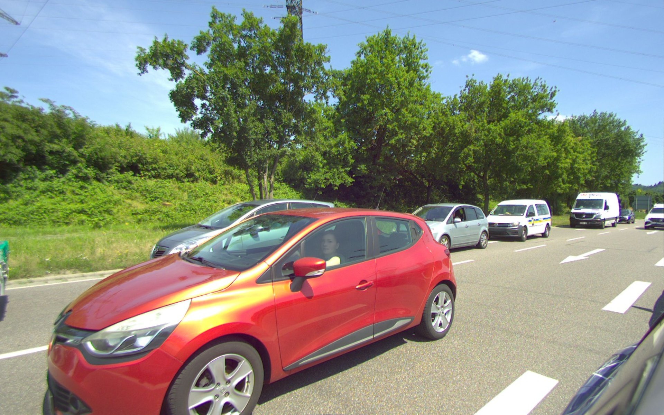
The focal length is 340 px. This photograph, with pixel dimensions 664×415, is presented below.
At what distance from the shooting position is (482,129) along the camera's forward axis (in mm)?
23000

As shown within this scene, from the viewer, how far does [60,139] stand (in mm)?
16474

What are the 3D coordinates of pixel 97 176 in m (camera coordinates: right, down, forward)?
(-11.84, -1.35, 17.67)

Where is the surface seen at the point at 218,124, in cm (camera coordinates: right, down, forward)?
(-369, -257, 1164)

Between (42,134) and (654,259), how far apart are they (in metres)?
23.1

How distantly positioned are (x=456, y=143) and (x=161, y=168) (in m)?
19.1

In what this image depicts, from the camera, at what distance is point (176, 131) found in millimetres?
25992

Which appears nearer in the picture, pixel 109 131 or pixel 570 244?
pixel 570 244

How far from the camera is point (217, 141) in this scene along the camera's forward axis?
1205 cm

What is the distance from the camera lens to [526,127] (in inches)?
867

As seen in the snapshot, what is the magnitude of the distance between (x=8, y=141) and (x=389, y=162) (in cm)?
2449

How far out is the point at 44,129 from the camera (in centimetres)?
1664

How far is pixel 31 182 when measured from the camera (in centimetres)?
1516

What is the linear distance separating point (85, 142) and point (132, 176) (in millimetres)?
2692

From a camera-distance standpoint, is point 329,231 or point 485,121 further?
point 485,121

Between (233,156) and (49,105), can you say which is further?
(49,105)

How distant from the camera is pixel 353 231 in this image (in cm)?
349

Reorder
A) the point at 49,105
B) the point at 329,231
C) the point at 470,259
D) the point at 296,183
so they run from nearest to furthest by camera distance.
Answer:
the point at 329,231 < the point at 470,259 < the point at 49,105 < the point at 296,183

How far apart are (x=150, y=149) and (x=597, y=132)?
162 feet

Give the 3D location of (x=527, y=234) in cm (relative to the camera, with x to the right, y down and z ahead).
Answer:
(862, 129, 1478)

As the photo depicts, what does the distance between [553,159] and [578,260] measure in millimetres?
24227

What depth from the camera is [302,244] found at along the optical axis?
4280mm

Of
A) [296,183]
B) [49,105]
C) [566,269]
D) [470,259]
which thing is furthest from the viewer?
[296,183]
